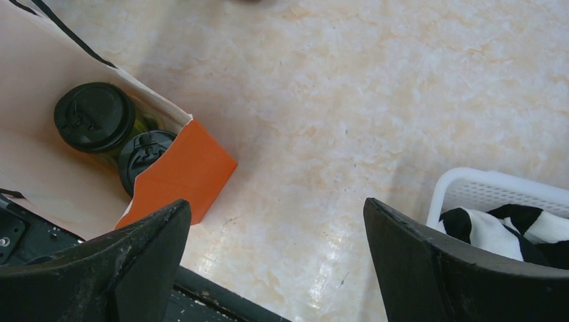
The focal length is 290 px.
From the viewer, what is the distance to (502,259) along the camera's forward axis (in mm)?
75

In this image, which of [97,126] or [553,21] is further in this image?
[553,21]

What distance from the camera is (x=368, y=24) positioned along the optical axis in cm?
49.5

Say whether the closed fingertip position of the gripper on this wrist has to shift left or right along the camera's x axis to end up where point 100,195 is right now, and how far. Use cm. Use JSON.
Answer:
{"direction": "left", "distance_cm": 18.6}

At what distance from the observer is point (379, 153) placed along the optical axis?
469mm

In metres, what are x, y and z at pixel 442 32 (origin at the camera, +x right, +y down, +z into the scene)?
(0.272, -0.225, 0.496)

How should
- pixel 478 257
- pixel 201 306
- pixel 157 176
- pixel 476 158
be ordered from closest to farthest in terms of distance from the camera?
1. pixel 478 257
2. pixel 157 176
3. pixel 201 306
4. pixel 476 158

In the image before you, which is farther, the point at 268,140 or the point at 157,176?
the point at 268,140

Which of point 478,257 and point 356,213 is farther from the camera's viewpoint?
point 356,213

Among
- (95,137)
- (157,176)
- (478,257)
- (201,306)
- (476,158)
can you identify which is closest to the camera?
(478,257)

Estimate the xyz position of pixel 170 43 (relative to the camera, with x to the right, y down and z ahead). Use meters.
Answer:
(-0.193, -0.201, 0.484)

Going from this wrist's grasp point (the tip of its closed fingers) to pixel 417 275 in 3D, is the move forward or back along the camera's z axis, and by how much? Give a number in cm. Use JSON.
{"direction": "back", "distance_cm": 5.8}

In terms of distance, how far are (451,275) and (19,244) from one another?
585mm

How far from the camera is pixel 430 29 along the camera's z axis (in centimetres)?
49.6

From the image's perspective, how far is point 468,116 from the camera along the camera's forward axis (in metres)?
0.480

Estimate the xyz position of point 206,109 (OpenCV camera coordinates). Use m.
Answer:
(-0.128, -0.087, 0.472)

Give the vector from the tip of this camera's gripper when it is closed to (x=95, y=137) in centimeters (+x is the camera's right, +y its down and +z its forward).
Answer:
(-21.8, -5.0, 18.8)

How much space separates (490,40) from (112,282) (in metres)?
0.629

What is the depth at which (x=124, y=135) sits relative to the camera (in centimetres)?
35.0

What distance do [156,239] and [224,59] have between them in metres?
0.430

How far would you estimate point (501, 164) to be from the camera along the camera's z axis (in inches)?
18.56

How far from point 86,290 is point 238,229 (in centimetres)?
39.1

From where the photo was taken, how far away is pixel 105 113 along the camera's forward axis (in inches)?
13.49

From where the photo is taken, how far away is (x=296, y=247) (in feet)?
1.477

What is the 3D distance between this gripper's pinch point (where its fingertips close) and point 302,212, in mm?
314

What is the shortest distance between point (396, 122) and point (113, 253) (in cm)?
46.7

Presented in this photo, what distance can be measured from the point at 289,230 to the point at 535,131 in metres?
0.441
